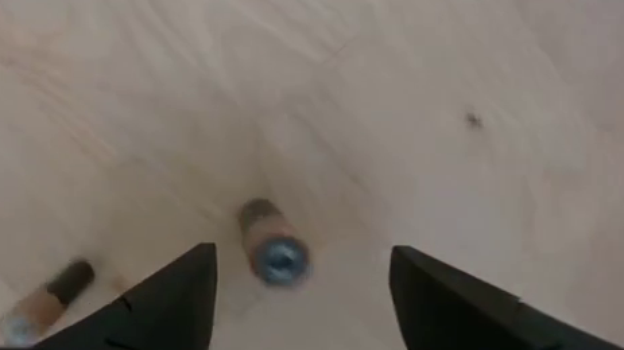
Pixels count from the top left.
how far left-right is the copper-topped battery at (282, 241) relative to the hand
0.2 inches to the left or so.
How much approach distance remains between the fingertips and the copper-topped battery at (282, 241)?
About 0.7 inches along the axis.
